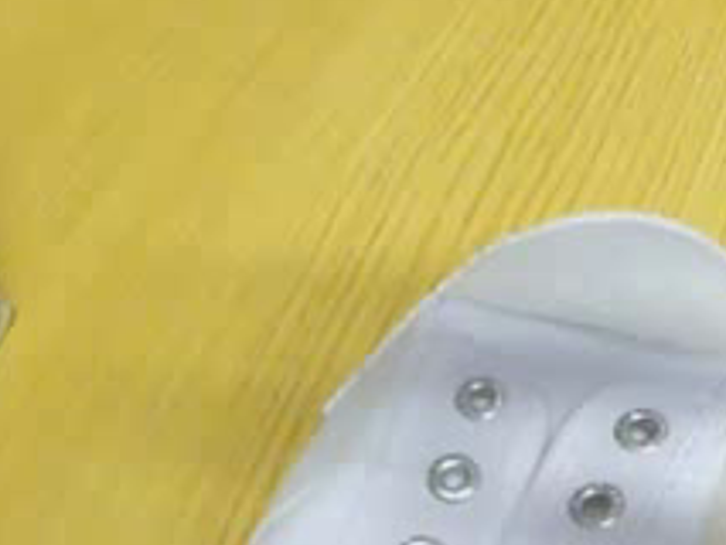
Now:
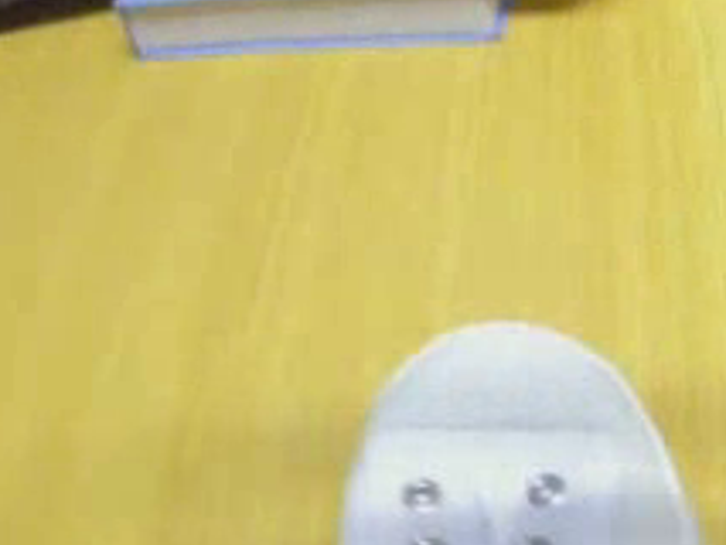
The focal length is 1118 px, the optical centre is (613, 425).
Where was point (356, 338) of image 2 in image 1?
out of view
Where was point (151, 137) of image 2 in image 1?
out of view
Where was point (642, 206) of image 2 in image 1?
out of view
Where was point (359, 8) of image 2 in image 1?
out of view
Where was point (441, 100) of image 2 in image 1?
out of view
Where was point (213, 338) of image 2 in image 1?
out of view
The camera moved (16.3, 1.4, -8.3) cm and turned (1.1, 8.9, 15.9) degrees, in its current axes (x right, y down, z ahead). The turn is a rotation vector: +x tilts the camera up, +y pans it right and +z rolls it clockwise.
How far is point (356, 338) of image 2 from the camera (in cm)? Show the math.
Match in image 1: out of view, so can't triangulate
Depth by eye ≈ 33.6 cm
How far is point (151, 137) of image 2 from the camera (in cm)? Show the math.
Match in image 1: out of view, so can't triangulate
Depth by eye ≈ 40.6 cm
